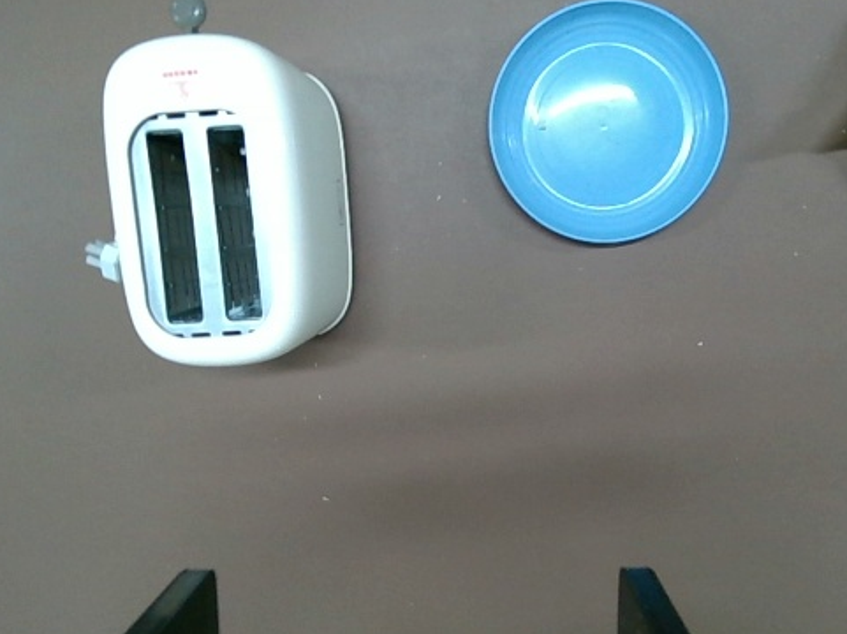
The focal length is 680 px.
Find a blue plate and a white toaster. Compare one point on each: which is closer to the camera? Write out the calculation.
Blue plate: pixel (608, 106), depth ≈ 58.0 cm
White toaster: pixel (229, 254), depth ≈ 47.4 cm
Compare the depths: 47.4 < 58.0
Answer: white toaster
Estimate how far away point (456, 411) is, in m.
0.636
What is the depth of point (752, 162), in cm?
59.4
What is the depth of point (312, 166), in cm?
48.9
